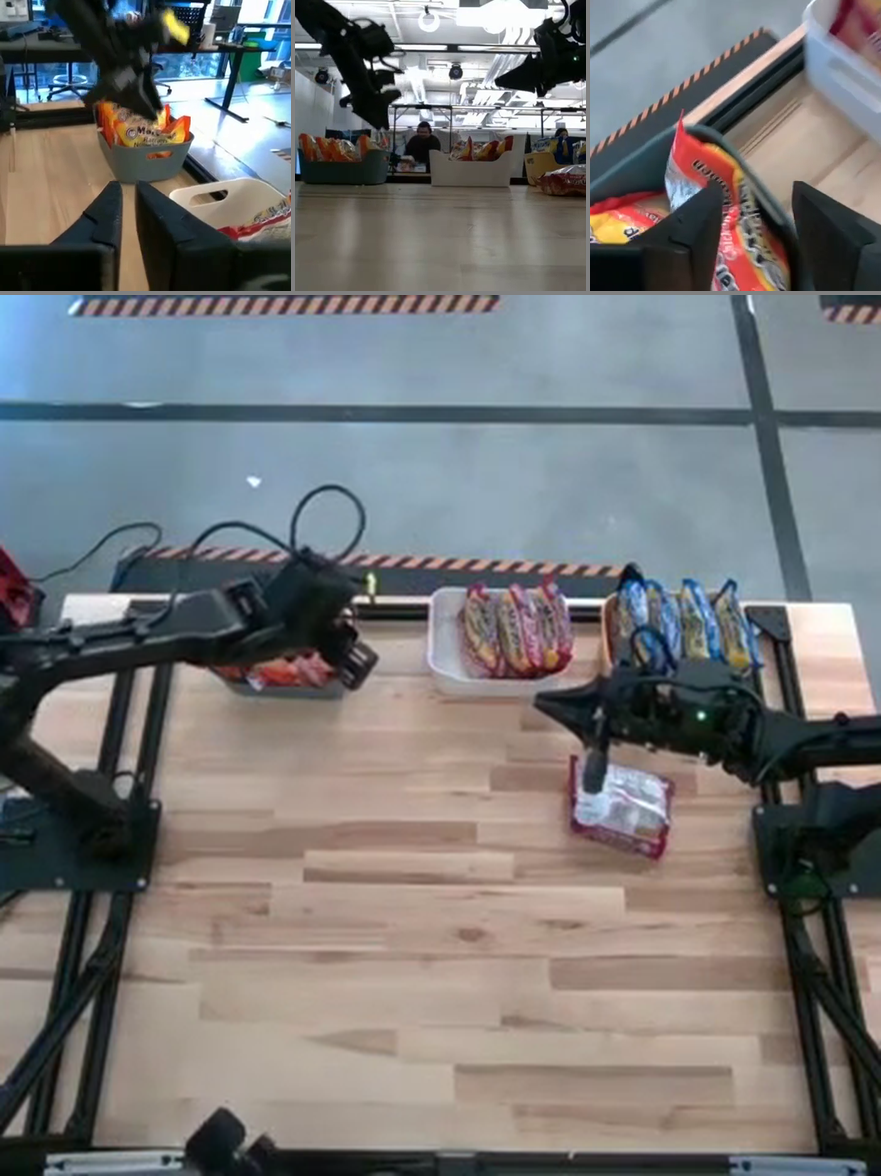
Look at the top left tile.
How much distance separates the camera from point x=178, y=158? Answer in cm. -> Approximately 45.2 cm.
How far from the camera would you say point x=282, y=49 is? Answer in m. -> Approximately 4.913 m.
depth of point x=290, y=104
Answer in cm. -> Approximately 375.2 cm.
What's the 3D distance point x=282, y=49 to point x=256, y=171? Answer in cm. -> Approximately 362.4 cm.
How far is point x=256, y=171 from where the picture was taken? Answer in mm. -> Approximately 2178 mm.
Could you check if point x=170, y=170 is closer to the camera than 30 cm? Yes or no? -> No.
